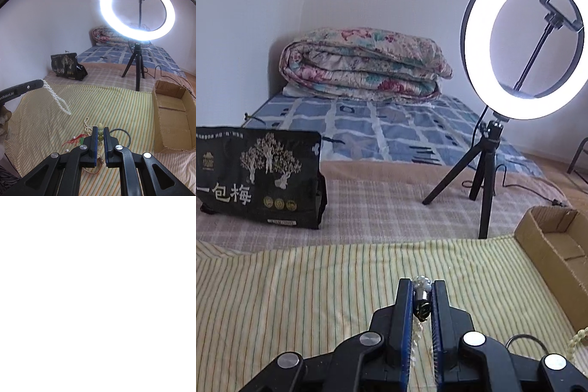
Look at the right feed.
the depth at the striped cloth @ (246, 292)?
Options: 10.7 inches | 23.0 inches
10.7 inches
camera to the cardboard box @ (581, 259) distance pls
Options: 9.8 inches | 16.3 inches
16.3 inches
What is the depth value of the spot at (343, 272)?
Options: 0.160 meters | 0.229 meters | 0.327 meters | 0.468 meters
0.327 meters
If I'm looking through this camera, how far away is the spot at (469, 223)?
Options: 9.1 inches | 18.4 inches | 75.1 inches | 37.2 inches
18.4 inches
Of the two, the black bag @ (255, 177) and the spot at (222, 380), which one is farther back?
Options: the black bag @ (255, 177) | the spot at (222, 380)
the black bag @ (255, 177)
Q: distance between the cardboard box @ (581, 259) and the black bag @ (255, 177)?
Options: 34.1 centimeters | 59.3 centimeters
59.3 centimeters
